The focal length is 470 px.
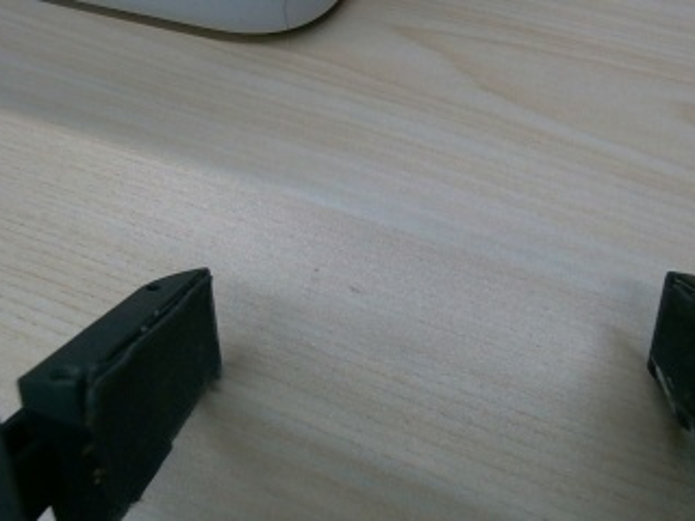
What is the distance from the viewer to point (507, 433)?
0.301 ft

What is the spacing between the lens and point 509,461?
8.9 centimetres

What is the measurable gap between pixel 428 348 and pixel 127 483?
0.061 metres

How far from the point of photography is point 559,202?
0.115 meters

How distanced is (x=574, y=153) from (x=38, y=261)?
13.8cm

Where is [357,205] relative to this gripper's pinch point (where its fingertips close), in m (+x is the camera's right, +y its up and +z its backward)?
(-0.017, 0.020, -0.009)

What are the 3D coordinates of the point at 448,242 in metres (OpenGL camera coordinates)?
(0.025, 0.004, -0.113)

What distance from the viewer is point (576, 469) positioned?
87 mm

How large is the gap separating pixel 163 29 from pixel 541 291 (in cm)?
14.1

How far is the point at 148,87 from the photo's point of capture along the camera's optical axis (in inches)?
5.68

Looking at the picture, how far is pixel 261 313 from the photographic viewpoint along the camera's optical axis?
0.355 feet

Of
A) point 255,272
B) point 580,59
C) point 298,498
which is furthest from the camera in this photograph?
point 580,59

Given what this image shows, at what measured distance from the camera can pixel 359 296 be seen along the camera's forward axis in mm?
108

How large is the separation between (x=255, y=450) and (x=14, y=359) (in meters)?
0.057

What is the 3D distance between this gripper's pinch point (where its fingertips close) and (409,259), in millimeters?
8

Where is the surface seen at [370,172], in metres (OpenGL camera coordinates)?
(0.006, 0.023, -0.124)

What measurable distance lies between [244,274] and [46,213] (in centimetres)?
5.5

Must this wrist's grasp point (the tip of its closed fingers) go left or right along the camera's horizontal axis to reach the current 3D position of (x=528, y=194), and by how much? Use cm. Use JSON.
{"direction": "right", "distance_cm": 2.7}

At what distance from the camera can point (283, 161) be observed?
0.420ft

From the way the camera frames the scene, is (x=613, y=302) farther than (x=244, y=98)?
No

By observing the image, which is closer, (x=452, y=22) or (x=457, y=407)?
(x=457, y=407)

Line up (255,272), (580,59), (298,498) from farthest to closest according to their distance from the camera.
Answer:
(580,59)
(255,272)
(298,498)

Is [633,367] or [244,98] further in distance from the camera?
[244,98]

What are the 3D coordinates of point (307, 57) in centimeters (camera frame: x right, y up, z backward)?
(-1.2, 6.2, -14.6)

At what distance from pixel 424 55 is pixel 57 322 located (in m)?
0.121

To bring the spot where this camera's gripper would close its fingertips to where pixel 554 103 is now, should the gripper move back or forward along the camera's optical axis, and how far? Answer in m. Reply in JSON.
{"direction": "forward", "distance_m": 0.020}

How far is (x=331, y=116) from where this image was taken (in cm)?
13.4
